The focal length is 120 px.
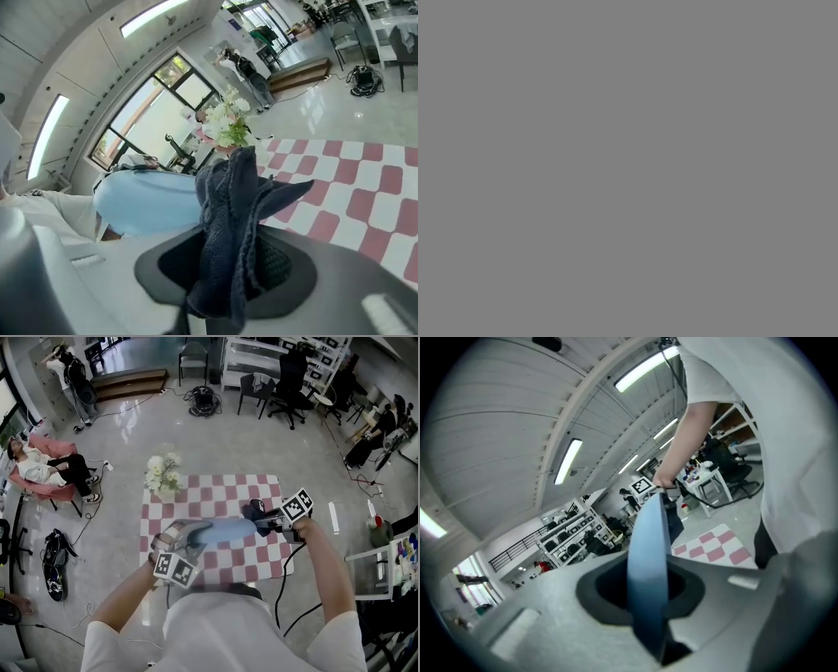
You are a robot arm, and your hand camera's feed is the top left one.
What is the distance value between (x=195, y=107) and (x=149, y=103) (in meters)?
1.28

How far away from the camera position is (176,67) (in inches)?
115.38

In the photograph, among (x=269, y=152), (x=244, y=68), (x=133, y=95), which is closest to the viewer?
(x=269, y=152)

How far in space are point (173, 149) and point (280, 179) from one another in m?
3.32

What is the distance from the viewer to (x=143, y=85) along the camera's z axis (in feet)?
9.47

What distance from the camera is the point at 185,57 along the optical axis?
2.79 m

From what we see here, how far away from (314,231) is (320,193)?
116mm

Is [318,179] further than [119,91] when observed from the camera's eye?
No

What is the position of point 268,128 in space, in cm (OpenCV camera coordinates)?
(108.4, -72.0, 206.3)

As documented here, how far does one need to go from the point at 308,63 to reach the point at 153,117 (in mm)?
4038

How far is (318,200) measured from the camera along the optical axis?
28.0cm

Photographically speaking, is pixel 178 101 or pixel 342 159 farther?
pixel 178 101

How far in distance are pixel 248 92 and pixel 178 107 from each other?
192.4 centimetres

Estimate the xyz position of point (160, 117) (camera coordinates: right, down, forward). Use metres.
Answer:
(-1.329, -1.330, 3.216)

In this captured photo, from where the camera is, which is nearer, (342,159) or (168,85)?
(342,159)

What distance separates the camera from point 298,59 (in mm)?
2291

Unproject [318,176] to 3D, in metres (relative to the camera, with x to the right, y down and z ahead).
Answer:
(0.350, 0.034, 0.313)

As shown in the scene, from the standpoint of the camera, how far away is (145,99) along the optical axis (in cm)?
300.0

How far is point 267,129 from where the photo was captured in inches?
81.60

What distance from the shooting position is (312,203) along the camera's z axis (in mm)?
295

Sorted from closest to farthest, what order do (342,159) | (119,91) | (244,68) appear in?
(342,159) → (244,68) → (119,91)

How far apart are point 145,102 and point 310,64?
4.11 meters

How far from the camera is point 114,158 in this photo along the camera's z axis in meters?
3.04
